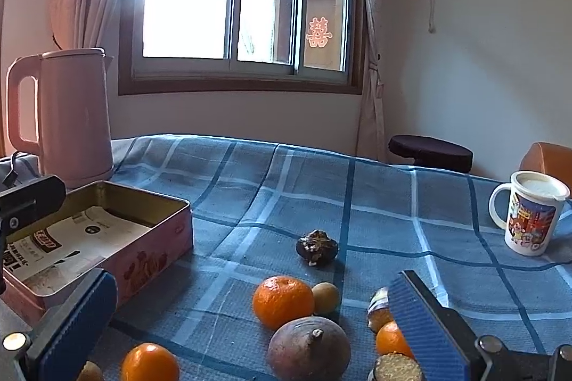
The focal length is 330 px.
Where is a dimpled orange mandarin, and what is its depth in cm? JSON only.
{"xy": [282, 300], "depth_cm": 22.5}
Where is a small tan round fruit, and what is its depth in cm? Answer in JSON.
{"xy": [326, 297], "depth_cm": 24.7}
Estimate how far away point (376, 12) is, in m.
2.091
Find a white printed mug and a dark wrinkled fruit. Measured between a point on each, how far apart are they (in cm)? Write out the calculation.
White printed mug: at (530, 217), depth ~ 31.0 cm
Dark wrinkled fruit: at (317, 246), depth ~ 31.9 cm
Difference in the image plane ~ 29.9 cm
Depth difference = 31.9 - 31.0 = 0.9 cm
Distance = sqrt(difference in the image plane**2 + depth difference**2) = sqrt(29.9**2 + 0.9**2) = 29.9 cm
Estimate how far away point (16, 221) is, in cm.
10.9
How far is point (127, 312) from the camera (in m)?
0.238
